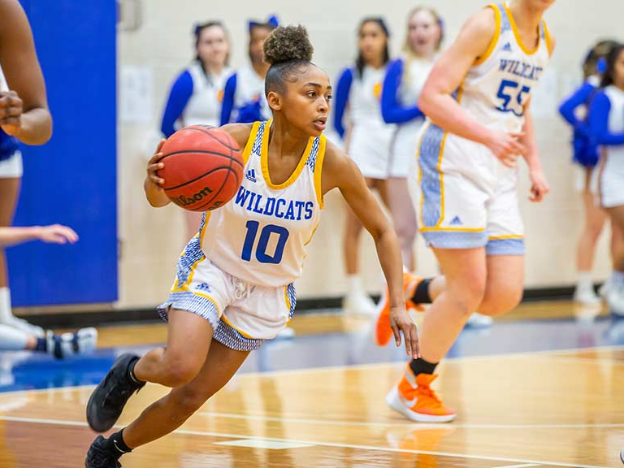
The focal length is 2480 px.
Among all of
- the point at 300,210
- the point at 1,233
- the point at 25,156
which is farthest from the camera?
the point at 25,156

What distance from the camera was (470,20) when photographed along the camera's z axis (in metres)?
10.1

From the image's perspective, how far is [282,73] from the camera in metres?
7.91

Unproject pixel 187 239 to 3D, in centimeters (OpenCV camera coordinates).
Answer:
(-92, 4, 1824)

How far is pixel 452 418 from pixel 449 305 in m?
0.47

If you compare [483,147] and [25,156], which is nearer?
[483,147]

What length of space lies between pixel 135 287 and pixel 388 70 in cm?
255

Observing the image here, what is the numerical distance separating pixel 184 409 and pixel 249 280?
503mm

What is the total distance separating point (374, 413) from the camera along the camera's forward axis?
10.6 meters

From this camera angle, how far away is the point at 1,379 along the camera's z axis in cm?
1272

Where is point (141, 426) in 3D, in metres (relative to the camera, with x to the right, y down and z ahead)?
(-0.52, 0.59, 7.56)

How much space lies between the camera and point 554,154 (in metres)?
22.5

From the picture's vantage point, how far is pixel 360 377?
12747 mm

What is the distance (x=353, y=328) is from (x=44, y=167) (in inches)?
96.6

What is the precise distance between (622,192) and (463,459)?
10.8 m

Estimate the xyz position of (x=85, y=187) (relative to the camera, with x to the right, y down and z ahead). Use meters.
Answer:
(-1.59, -0.33, 17.48)

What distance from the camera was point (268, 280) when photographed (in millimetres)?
7846

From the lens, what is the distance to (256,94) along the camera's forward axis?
16.3 metres

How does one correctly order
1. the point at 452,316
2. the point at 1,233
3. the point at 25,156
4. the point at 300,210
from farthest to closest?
1. the point at 25,156
2. the point at 1,233
3. the point at 452,316
4. the point at 300,210

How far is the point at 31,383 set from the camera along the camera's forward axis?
12450 millimetres

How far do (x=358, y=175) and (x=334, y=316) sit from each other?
37.8ft

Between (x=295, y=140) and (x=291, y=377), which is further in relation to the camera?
(x=291, y=377)

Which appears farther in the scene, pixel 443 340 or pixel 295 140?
pixel 443 340
